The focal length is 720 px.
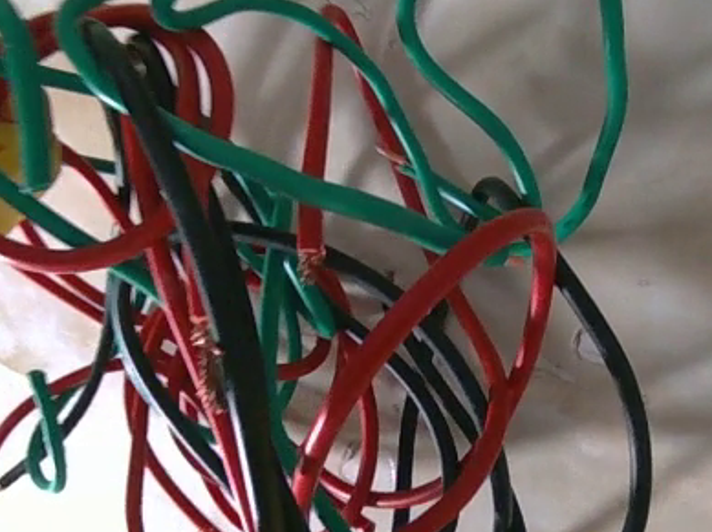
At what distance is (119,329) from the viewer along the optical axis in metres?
0.125

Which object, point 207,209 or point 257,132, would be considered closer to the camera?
point 207,209

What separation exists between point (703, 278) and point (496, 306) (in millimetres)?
37

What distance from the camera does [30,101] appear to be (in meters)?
0.084

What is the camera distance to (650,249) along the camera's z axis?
12.0 centimetres

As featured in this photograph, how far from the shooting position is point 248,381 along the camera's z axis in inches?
2.99

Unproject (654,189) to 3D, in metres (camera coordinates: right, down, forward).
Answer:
(0.050, -0.013, 0.119)

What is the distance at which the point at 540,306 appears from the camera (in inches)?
4.07

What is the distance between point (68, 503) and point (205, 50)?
0.490 feet

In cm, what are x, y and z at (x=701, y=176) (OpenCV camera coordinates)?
(5.6, -1.5, 11.5)

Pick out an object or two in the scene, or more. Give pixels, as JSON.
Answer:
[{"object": "cables", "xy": [290, 317]}]

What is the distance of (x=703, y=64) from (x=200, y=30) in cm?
7.9

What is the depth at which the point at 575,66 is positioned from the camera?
12.2cm

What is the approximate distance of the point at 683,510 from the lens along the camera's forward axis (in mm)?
123

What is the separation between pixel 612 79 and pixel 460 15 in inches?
1.19

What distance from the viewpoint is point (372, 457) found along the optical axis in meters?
0.138

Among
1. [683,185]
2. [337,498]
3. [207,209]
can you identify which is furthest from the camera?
[337,498]
